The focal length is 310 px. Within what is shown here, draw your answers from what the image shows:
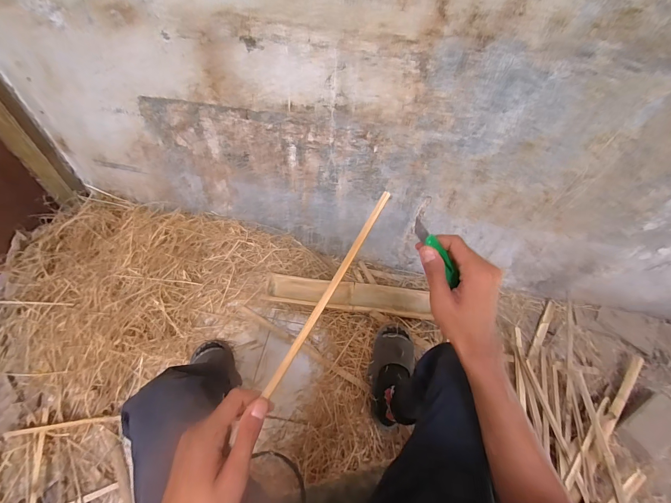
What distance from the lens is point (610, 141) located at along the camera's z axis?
0.719 metres

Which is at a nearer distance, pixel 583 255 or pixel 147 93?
pixel 147 93

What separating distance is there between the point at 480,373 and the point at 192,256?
102.3 centimetres

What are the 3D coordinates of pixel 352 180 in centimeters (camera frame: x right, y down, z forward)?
(5.2, -21.7, 94.7)

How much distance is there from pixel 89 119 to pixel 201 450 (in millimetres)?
1049

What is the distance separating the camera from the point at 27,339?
938 mm

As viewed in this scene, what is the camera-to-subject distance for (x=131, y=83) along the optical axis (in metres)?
0.808

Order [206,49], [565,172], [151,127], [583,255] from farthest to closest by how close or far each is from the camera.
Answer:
[583,255], [151,127], [565,172], [206,49]

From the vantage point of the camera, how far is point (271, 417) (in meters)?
0.897

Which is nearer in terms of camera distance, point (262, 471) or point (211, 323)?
point (262, 471)

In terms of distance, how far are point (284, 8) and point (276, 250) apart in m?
0.730

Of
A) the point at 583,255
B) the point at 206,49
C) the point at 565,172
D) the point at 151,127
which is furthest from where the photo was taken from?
the point at 583,255

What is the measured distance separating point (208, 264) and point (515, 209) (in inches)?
41.20

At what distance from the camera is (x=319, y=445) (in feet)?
2.723

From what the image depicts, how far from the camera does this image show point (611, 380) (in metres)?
0.979

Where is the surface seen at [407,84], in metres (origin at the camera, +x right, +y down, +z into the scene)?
(0.163, -0.377, 0.700)

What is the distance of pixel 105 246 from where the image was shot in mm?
1120

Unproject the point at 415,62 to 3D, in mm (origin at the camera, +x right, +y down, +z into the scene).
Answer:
(171, -405, 662)

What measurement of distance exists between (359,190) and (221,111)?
0.450 m

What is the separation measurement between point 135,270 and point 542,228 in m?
1.313

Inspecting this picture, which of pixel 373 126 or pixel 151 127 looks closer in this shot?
pixel 373 126

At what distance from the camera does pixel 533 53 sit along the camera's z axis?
62.0 centimetres

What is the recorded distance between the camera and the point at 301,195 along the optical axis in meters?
1.009
